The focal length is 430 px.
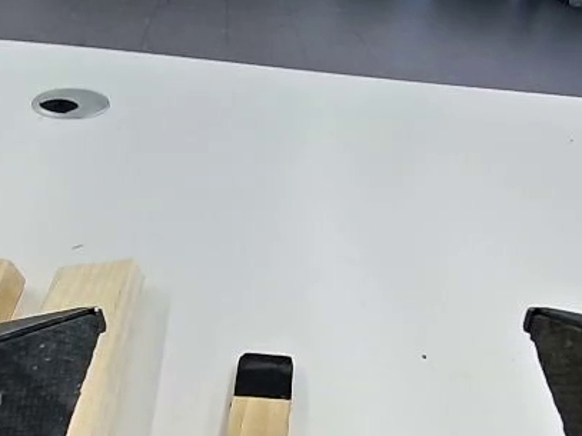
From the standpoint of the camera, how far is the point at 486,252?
289mm

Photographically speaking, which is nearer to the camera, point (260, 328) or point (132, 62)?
point (260, 328)

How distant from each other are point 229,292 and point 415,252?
0.13 metres

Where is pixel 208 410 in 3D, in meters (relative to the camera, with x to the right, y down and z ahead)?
(-0.036, 0.083, 0.180)

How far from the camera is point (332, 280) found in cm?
25.2

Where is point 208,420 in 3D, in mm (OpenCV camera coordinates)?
(-36, 86, 176)

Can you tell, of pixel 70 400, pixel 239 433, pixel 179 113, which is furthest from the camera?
pixel 179 113

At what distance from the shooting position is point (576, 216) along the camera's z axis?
13.20 inches

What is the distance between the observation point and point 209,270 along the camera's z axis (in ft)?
0.83

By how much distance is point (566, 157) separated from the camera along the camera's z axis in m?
0.42

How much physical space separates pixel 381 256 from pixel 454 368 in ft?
0.29

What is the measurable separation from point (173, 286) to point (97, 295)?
1.58 inches

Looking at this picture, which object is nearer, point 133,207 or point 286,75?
point 133,207

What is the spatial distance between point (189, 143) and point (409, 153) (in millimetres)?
187

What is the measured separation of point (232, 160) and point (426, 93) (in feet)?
0.84

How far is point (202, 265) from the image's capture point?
256mm

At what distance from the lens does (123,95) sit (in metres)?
0.42

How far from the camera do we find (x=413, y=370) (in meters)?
0.20

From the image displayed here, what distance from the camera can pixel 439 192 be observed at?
346mm

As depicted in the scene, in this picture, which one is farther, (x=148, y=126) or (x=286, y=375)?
(x=148, y=126)

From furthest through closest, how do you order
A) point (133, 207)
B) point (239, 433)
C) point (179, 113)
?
point (179, 113)
point (133, 207)
point (239, 433)

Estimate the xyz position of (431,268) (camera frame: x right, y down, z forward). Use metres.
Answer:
(0.089, 0.032, 0.270)

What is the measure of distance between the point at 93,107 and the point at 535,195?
374mm
